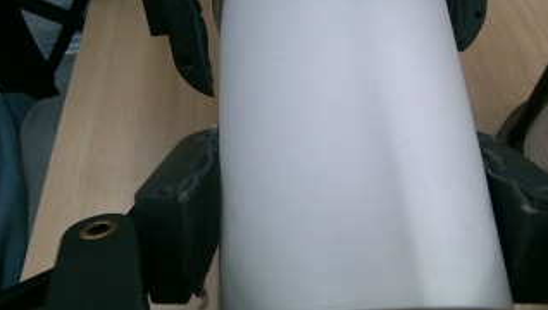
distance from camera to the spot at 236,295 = 6.8 cm
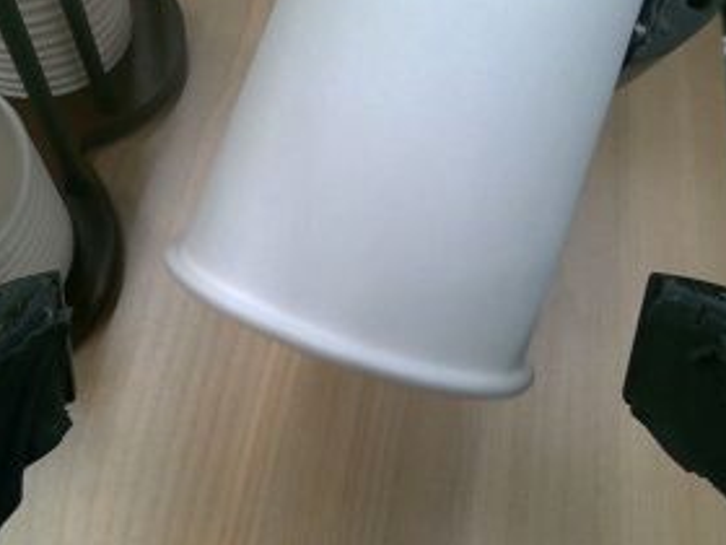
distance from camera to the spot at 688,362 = 7.7 cm
